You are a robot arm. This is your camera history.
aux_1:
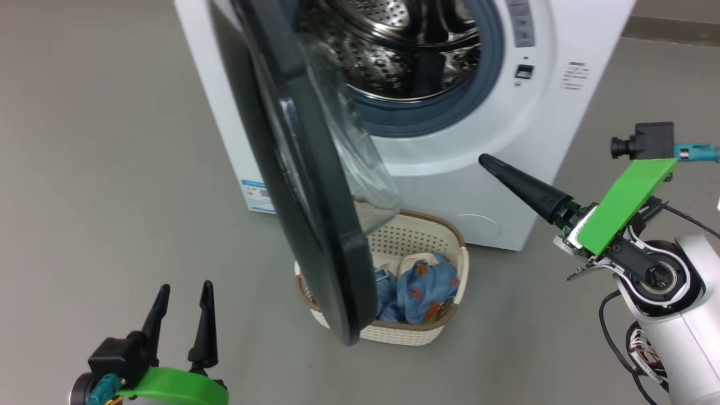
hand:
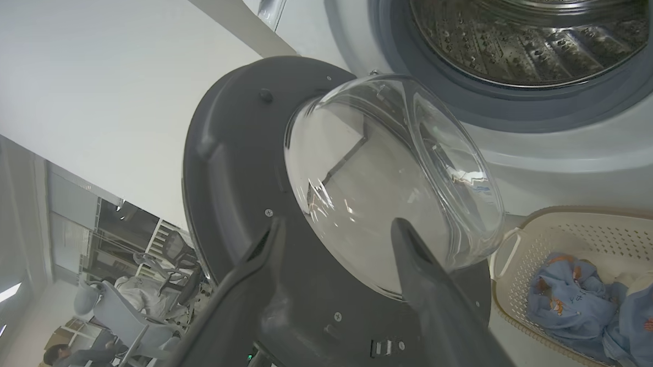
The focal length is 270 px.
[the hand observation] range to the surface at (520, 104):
412 mm
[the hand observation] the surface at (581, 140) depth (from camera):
370 mm
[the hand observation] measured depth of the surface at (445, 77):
473 mm
